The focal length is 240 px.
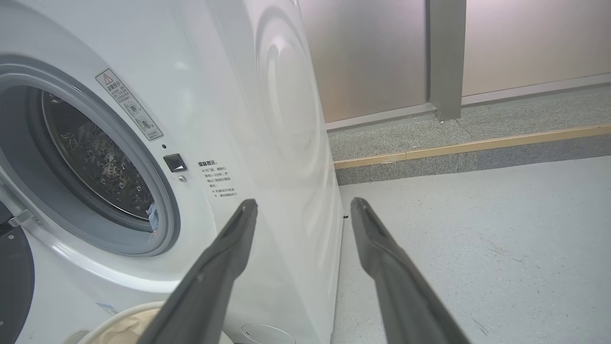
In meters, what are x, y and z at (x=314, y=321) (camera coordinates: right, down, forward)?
(0.018, 0.262, 0.402)

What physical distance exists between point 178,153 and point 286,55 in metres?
0.251

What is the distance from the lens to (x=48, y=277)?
0.499 metres

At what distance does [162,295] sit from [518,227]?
86.4 cm

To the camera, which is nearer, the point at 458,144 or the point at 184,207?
the point at 184,207

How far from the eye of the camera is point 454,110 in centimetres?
100.3

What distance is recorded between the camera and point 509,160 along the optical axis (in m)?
0.823

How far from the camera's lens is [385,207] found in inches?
32.62

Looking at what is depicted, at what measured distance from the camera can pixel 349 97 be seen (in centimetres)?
112.2

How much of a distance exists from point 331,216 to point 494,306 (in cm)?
39.6

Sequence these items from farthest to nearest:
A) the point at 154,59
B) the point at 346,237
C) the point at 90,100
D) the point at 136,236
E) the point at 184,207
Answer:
the point at 346,237 > the point at 136,236 > the point at 184,207 > the point at 90,100 > the point at 154,59

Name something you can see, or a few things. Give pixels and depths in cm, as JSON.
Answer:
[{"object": "low step", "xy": [478, 143], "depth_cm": 82.5}]

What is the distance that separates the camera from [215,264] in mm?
73

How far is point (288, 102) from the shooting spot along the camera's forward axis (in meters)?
0.389

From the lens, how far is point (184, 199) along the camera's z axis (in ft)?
1.050

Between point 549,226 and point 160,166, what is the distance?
0.886 m

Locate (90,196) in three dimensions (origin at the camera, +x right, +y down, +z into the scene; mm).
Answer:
(-444, 53, 472)

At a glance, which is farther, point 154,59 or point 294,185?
point 294,185
